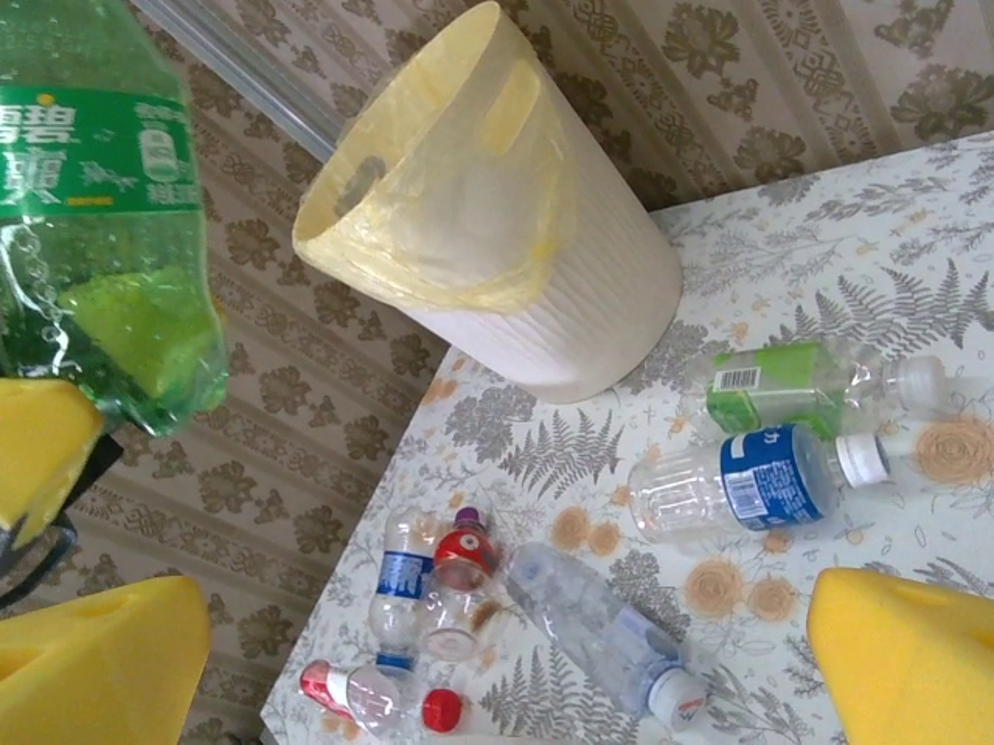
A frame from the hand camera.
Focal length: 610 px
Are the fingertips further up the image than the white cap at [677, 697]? Yes.
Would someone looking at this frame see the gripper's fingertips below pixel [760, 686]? No.
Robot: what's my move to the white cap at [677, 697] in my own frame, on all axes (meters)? Right: 0.104 m; down: 0.252 m; forward: 0.170 m.
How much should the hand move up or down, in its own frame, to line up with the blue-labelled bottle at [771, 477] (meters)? Down: 0.141 m.
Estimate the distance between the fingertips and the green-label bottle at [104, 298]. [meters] About 0.146 m.
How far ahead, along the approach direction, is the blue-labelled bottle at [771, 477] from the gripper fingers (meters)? About 0.235 m.
